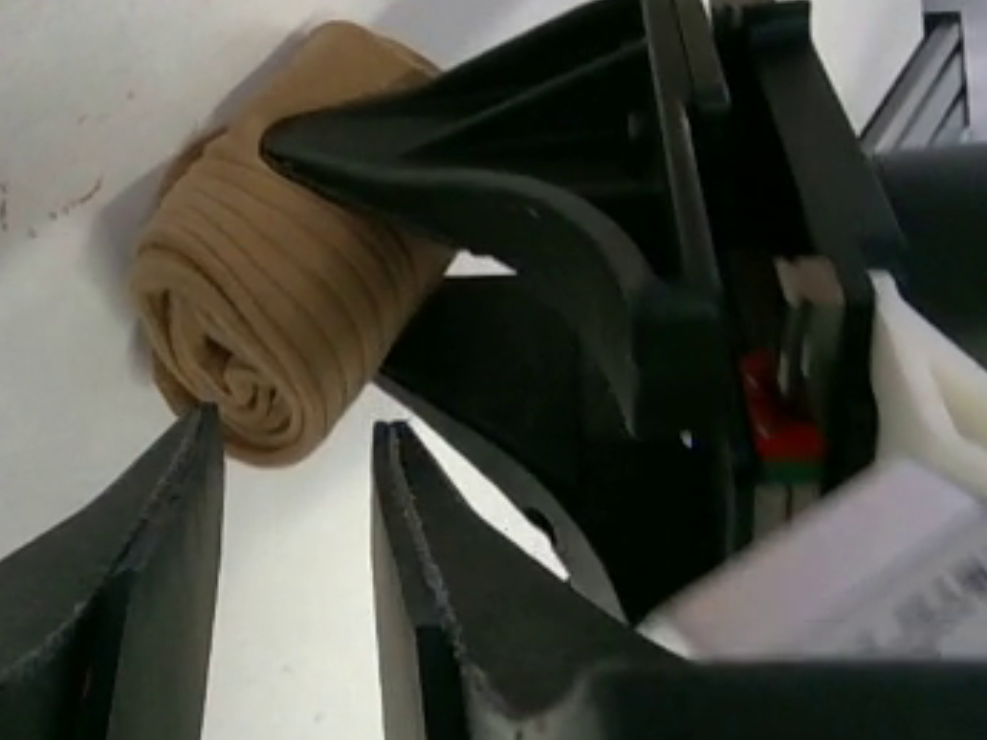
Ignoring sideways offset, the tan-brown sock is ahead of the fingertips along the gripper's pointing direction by 4 centimeters.
